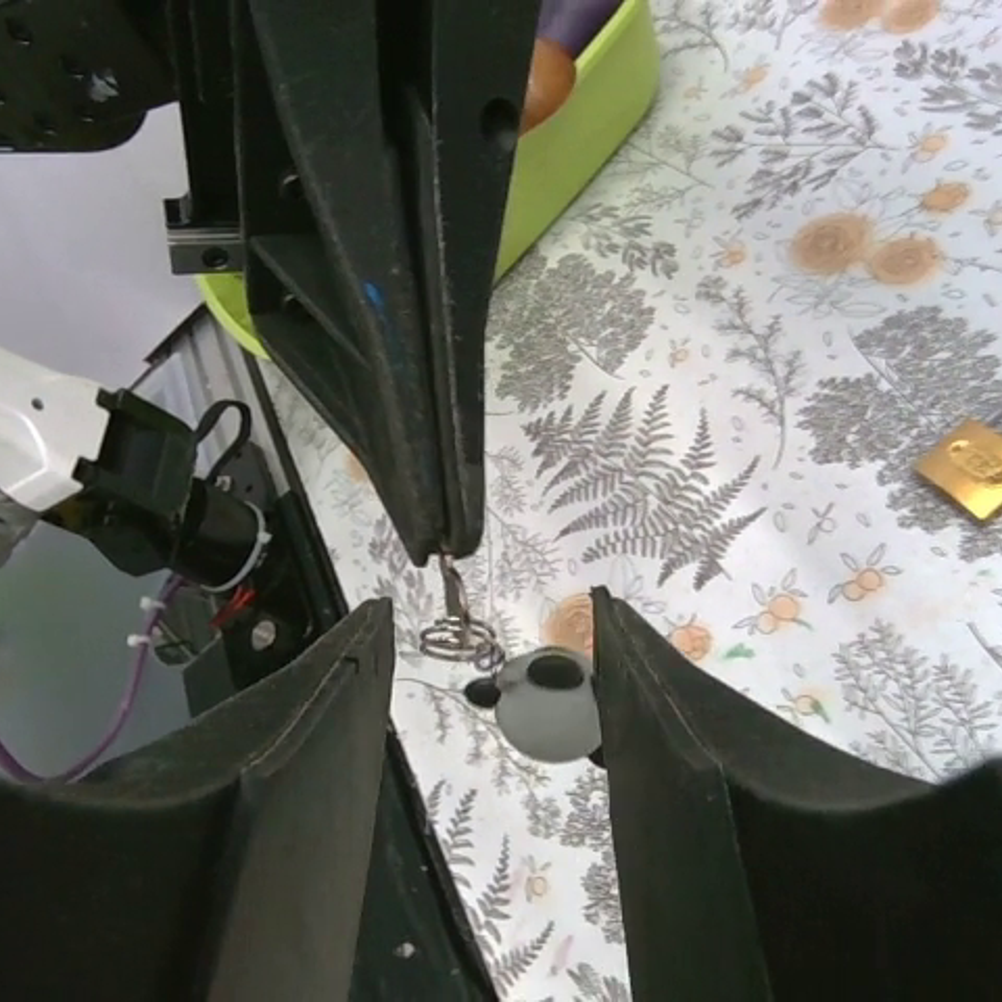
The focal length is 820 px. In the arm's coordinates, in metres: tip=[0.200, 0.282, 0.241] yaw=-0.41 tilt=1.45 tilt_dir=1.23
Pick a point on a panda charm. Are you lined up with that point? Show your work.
Panda charm: pixel (539, 694)
Where the gripper would land if lowered vertically: (571, 667)
Error right in the image ≈ -0.008 m
Error up in the image ≈ -0.004 m
Image right, in the arm's axes = (cos(yaw), sin(yaw)) = (cos(-0.41), sin(-0.41)) = (0.917, -0.399)
Image up, in the arm's axes = (-sin(yaw), cos(yaw)) = (0.399, 0.917)
Move = error right · image right + error up · image up = -0.008 · (0.917, -0.399) + (-0.004) · (0.399, 0.917) = (-0.009, 0.000) m
New position = tip + move = (0.200, 0.282) + (-0.009, 0.000) = (0.191, 0.282) m
Distance to move = √((-0.009)² + 0.000²) = 0.009 m
Lined up (within 0.02 m)? 0.009 < 0.02, so yes
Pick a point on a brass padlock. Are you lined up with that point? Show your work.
Brass padlock: pixel (975, 464)
Where the gripper would land if lowered vertically: (571, 667)
Error right in the image ≈ 0.094 m
Error up in the image ≈ 0.126 m
Image right, in the arm's axes = (cos(yaw), sin(yaw)) = (cos(-0.41), sin(-0.41)) = (0.917, -0.399)
Image up, in the arm's axes = (-sin(yaw), cos(yaw)) = (0.399, 0.917)
Move = error right · image right + error up · image up = 0.094 · (0.917, -0.399) + 0.126 · (0.399, 0.917) = (0.136, 0.078) m
New position = tip + move = (0.200, 0.282) + (0.136, 0.078) = (0.336, 0.360) m
Distance to move = √(0.136² + 0.078²) = 0.157 m
Lined up (within 0.02 m)? 0.157 ≥ 0.02, so no
